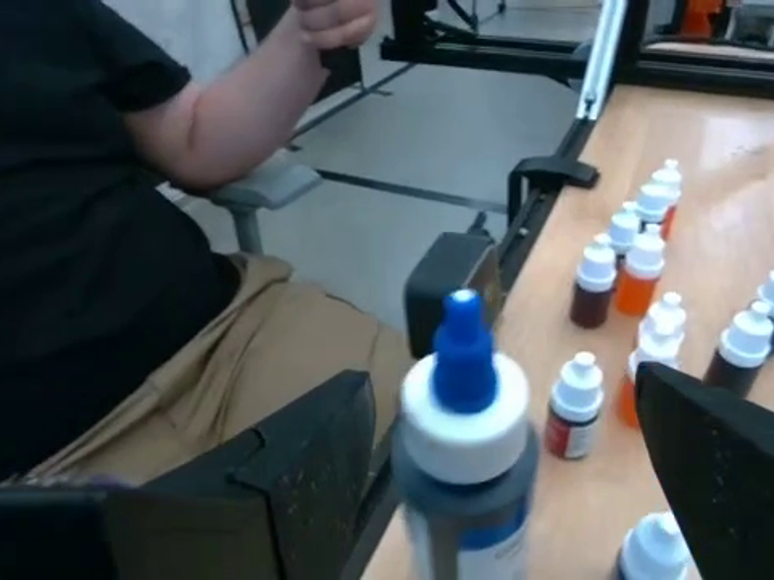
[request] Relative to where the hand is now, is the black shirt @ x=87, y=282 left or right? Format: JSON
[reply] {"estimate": "left"}
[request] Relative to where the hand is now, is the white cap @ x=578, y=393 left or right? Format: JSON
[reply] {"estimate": "right"}
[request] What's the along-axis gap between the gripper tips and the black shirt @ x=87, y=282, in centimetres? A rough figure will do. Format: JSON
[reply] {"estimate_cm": 30}
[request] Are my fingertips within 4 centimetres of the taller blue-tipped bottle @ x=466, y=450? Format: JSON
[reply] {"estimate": true}
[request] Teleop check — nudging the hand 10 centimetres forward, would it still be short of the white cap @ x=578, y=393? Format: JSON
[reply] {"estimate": false}
